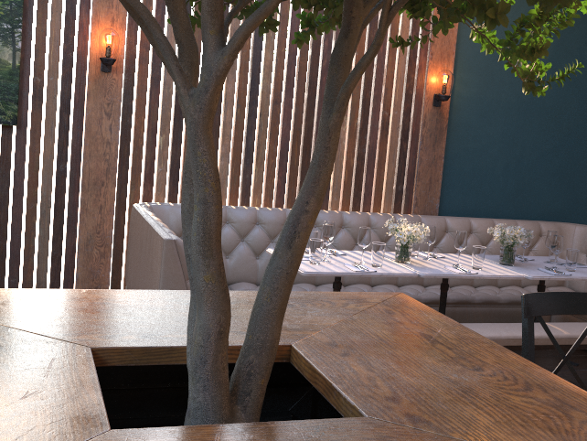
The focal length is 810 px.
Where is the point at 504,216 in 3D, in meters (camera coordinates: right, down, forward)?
(1.92, -0.04, 7.30)

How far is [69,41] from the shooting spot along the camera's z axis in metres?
5.91

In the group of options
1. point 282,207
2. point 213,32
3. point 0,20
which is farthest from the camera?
point 282,207

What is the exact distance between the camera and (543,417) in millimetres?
1759

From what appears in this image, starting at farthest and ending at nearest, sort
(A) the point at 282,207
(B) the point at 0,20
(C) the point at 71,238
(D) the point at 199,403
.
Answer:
(A) the point at 282,207
(C) the point at 71,238
(B) the point at 0,20
(D) the point at 199,403

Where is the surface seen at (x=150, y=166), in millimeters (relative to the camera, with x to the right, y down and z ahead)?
(-1087, -416, 6220)

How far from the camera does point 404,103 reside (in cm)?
679

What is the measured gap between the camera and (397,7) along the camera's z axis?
1.65 meters

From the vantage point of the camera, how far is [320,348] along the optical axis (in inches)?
85.0

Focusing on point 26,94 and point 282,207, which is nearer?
point 26,94

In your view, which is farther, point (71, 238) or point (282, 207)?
point (282, 207)

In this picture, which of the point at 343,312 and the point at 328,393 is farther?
the point at 343,312

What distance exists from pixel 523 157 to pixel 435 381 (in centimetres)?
569

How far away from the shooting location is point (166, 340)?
2115 mm

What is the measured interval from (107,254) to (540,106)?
4018 millimetres

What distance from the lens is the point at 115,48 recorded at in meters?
5.85

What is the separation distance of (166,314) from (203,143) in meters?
0.87

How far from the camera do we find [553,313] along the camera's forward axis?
3.08 metres

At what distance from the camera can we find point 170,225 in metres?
6.10

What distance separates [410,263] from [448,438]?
12.9 feet

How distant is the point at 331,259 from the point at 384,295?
2.54 meters

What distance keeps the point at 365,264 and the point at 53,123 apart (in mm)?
2514

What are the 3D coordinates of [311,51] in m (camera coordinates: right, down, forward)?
(0.14, -1.36, 6.47)
